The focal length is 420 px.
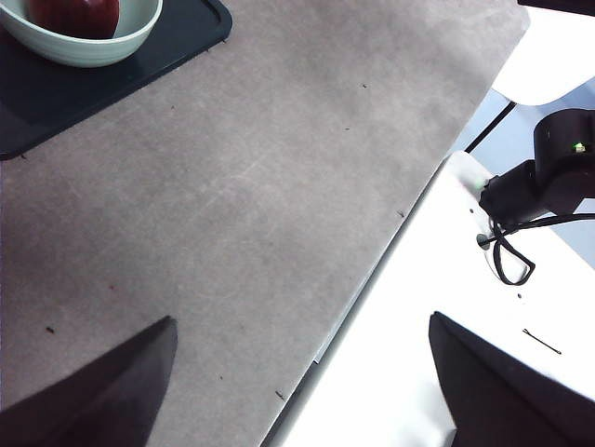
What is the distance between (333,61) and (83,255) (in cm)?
33.6

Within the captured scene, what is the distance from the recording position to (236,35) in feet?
1.402

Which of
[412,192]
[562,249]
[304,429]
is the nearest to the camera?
[304,429]

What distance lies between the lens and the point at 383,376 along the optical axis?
0.355m

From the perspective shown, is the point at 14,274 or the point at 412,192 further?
the point at 412,192

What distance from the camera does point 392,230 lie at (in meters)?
0.421

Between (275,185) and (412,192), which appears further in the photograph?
(412,192)

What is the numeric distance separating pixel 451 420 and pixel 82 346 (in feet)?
0.989

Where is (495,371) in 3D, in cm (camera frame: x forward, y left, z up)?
(8.7, -3.9, -3.0)

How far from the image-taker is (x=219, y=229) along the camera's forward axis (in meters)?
0.338

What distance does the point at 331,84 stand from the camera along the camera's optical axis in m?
0.464

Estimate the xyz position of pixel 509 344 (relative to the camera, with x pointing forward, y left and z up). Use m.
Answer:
(0.436, -0.210, -0.123)

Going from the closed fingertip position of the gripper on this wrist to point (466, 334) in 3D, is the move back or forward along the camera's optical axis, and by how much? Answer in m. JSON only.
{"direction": "back", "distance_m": 0.018}

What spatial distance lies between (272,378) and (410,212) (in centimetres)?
23.3

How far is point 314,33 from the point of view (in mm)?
485

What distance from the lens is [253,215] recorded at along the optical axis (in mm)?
357

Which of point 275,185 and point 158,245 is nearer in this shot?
point 158,245

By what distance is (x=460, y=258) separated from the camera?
0.451 metres

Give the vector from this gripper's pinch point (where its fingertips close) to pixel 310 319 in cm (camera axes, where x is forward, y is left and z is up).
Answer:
(22.1, -0.4, -4.9)

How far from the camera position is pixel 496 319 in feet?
1.446

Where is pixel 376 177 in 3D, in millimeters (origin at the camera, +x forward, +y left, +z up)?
(441, -75, 49)

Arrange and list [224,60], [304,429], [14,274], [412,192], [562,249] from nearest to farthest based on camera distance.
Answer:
[14,274] → [304,429] → [224,60] → [412,192] → [562,249]

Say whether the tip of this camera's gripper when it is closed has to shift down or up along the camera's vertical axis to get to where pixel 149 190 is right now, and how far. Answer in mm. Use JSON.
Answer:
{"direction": "up", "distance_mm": 55}

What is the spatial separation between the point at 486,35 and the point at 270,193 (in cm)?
51.3

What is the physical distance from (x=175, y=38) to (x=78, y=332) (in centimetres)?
26.7

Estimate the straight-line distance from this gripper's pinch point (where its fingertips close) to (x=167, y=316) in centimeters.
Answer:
20.1

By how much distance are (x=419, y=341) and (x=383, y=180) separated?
0.165 metres
